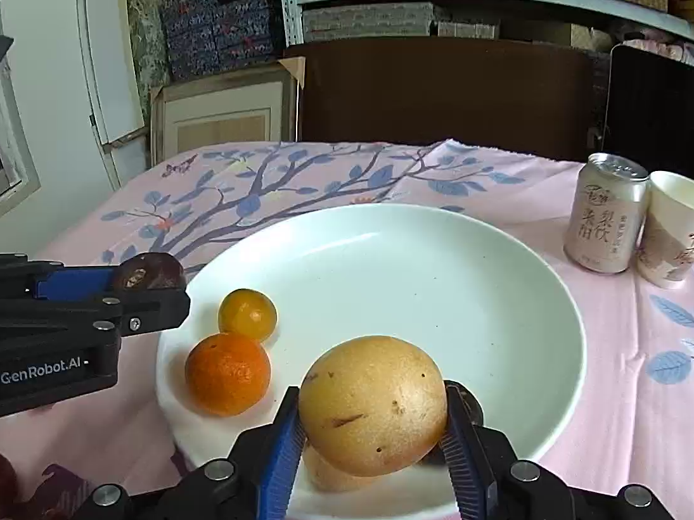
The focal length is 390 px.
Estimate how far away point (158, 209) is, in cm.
44.1
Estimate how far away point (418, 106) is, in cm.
98.7
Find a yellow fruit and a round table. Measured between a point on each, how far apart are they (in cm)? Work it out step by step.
Yellow fruit: at (372, 406), depth ≈ 9.5 cm
Round table: at (656, 411), depth ≈ 18.6 cm
Offset in the image plane ≈ 17.8 cm
Depth offset = 18.6 - 9.5 = 9.1 cm
Total distance = sqrt(offset in the image plane^2 + depth offset^2) = sqrt(17.8^2 + 9.1^2) = 20.0 cm
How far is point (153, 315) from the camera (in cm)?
14.2
